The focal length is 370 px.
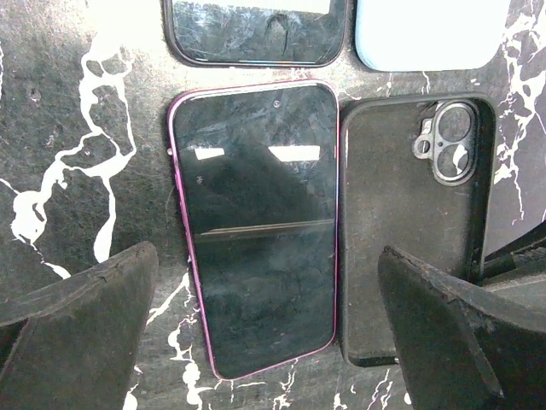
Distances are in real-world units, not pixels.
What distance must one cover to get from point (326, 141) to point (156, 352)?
5.12 inches

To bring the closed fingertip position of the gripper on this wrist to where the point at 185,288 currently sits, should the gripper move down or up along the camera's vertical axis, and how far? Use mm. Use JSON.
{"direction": "down", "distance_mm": 20}

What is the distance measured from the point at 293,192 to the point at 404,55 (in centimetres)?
8.0

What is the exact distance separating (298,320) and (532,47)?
0.197 metres

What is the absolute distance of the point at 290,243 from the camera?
0.605ft

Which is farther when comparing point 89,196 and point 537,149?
point 537,149

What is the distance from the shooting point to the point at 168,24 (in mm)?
132

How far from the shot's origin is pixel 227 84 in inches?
5.80

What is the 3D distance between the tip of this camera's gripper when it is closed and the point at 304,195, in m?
0.042

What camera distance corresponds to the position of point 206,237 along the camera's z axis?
166mm

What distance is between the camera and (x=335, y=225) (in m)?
0.191

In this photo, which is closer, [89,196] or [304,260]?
[89,196]

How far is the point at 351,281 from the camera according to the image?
0.688ft

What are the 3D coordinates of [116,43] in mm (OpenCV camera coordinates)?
(-55, -56, 129)

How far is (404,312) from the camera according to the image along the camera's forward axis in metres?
0.120

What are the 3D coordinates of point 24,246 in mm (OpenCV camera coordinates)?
(-95, 16, 140)

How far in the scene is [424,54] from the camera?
16.8 cm

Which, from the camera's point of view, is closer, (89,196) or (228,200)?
(89,196)

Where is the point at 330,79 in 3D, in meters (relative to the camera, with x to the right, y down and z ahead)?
(0.025, -0.055, 0.163)

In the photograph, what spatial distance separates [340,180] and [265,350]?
3.97 inches

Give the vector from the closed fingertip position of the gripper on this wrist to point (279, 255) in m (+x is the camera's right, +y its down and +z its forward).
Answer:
(0.006, 0.006, 0.036)

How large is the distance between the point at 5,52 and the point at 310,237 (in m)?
0.143

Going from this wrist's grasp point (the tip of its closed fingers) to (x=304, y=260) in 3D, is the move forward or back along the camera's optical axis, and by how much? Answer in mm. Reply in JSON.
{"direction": "forward", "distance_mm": 42}

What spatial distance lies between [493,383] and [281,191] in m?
0.116

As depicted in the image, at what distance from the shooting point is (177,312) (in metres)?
0.174

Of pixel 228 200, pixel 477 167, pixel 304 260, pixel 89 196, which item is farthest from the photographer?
pixel 477 167

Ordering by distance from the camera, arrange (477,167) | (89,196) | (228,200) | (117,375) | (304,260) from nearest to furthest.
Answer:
(117,375) → (89,196) → (228,200) → (304,260) → (477,167)
